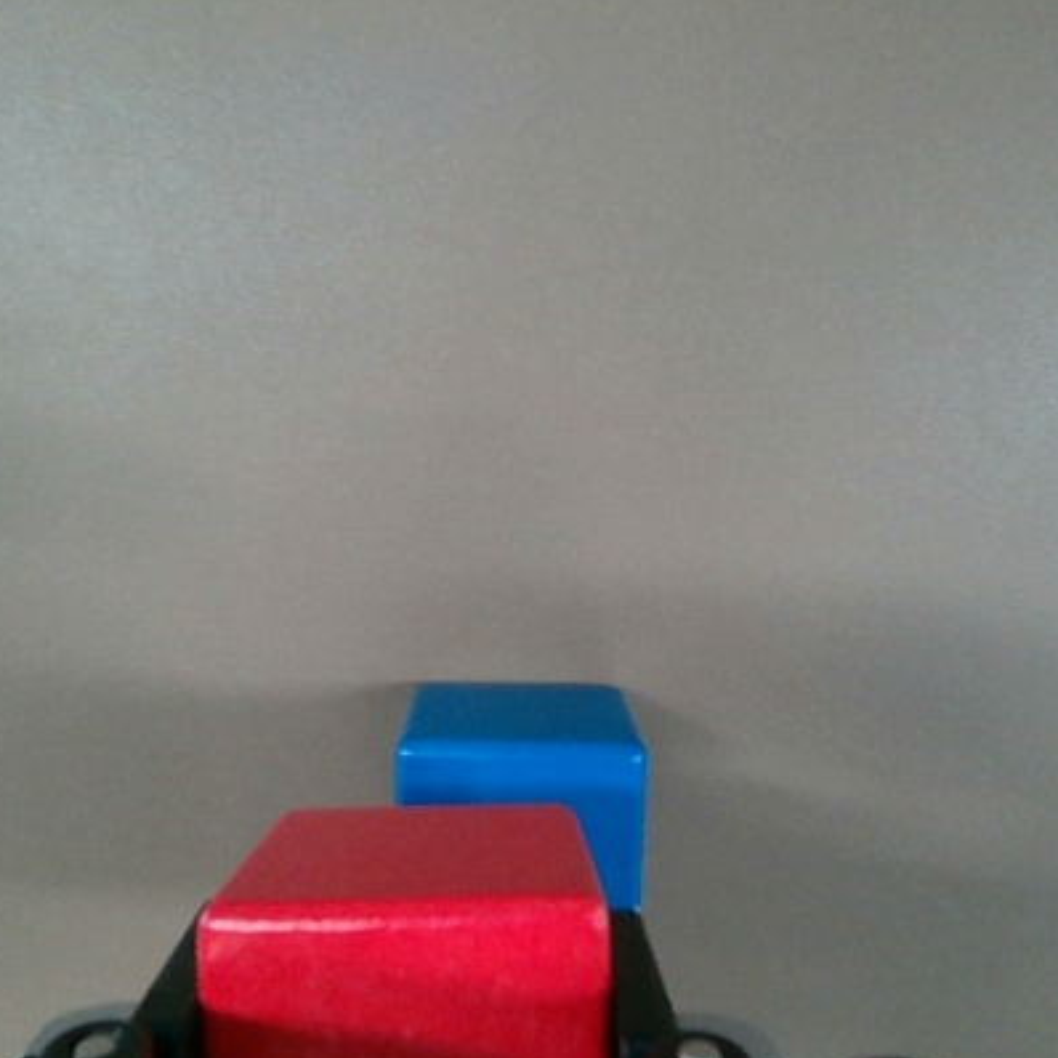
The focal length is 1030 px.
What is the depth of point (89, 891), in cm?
25.5
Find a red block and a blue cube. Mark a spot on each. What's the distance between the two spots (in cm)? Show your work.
Red block: pixel (405, 958), depth ≈ 12.3 cm
Blue cube: pixel (482, 742), depth ≈ 20.3 cm
Offset in the image plane ≈ 1.6 cm
Depth offset = 20.3 − 12.3 = 8.0 cm
Distance = √(offset in the image plane² + depth offset²) = √(1.6² + 8.0²) = 8.2 cm
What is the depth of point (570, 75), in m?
0.225
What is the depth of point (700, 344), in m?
0.233
